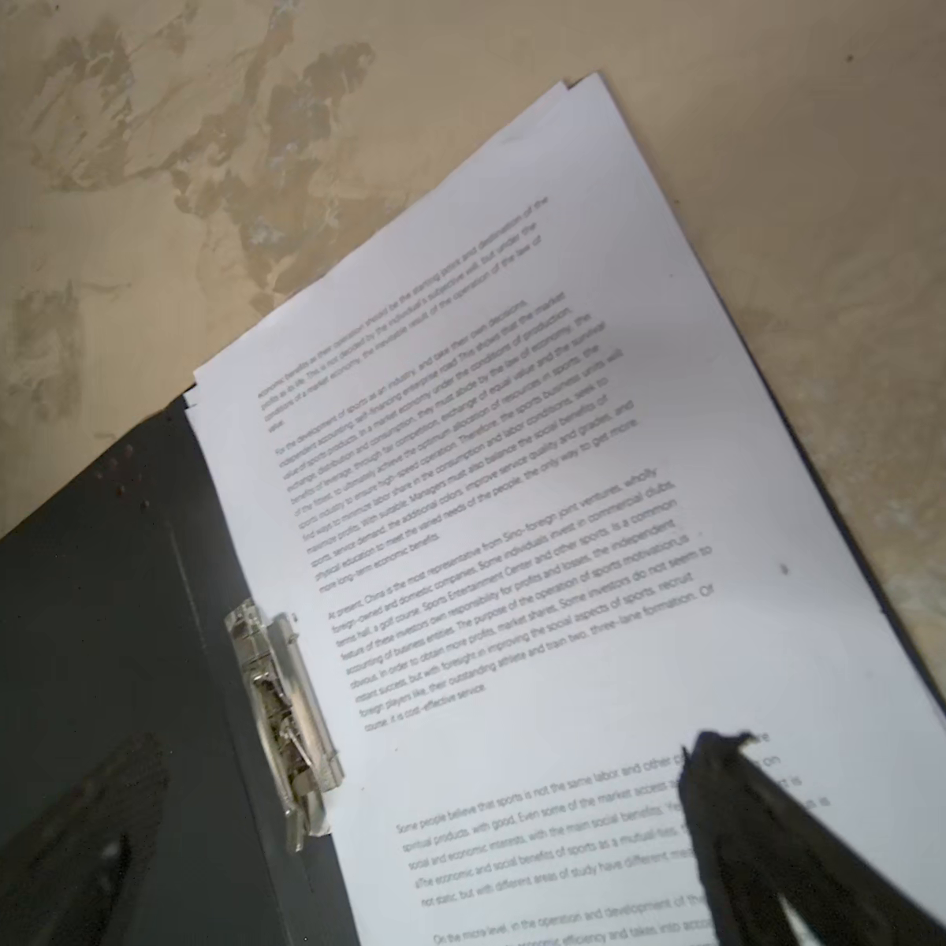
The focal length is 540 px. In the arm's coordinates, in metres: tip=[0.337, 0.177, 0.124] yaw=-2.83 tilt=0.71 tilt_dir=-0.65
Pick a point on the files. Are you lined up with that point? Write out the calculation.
Files: pixel (496, 491)
Where the gripper would land if lowered vertically: (554, 644)
Offset right in the image ≈ -0.021 m
Offset up in the image ≈ 0.052 m
Image right, in the arm's axes = (cos(yaw), sin(yaw)) = (cos(-2.83), sin(-2.83)) = (-0.952, -0.307)
Image up, in the arm's axes = (-sin(yaw), cos(yaw)) = (0.307, -0.952)
Move = offset right × image right + offset up × image up = -0.021 × (-0.952, -0.307) + 0.052 × (0.307, -0.952) = (0.036, -0.043) m
Goal = tip + move = (0.337, 0.177) + (0.036, -0.043) = (0.373, 0.134) m
Distance to move = √(0.036² + (-0.043)²) = 0.056 m
Lined up (within 0.02 m)? 0.056 ≥ 0.02, so no
